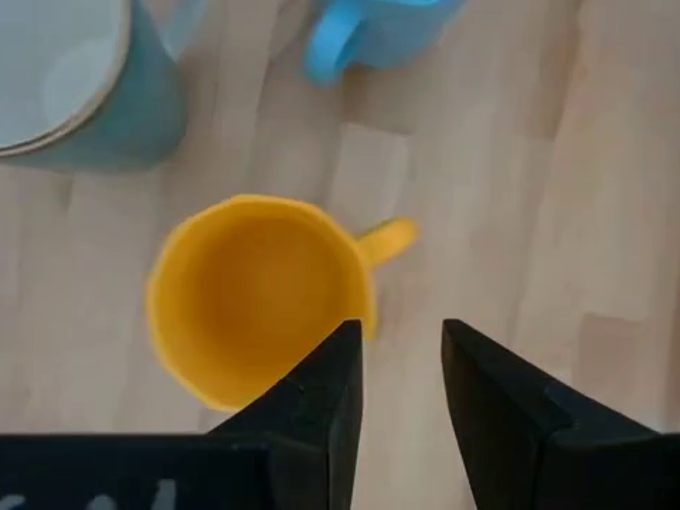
Give me the range from the camera to the orange mug at pixel [255, 303]. Answer in cm. Leave out the unit.
27.1
Need to align with the blue mug at pixel [374, 36]: what's my horizontal and vertical correction, in cm?
left: 0.5; up: 7.8
In the hand cam, gripper up or down to aim squarely at the white-lined mug at pixel [43, 77]?
up
how much further does the gripper need to advance to be level with the white-lined mug at pixel [43, 77]
Answer in cm. Leave out the unit.
6.0
How far laterally do the gripper fingers have to travel to be aligned with the orange mug at pixel [255, 303], in cm?
left: 7.4
